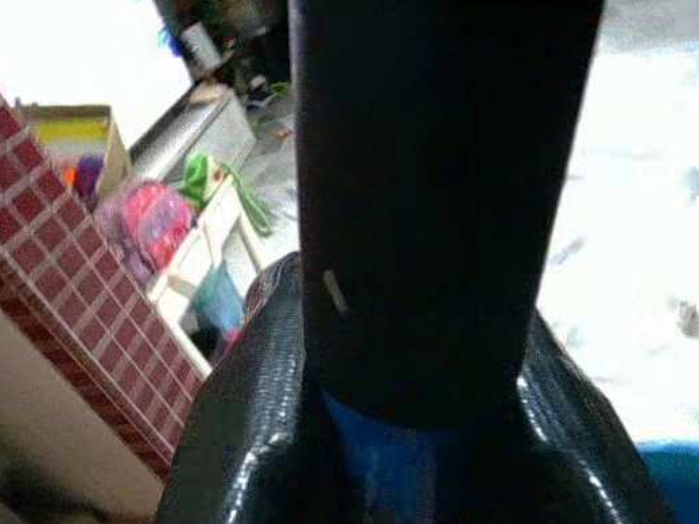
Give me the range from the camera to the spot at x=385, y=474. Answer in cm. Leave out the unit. 6.4
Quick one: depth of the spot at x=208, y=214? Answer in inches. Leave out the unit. 46.2
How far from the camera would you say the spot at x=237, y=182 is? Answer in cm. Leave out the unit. 130.3
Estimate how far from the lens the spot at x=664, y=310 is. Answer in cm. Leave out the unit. 103.1
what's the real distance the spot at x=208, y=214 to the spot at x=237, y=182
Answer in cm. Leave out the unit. 16.2
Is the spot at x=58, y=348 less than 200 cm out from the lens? Yes.
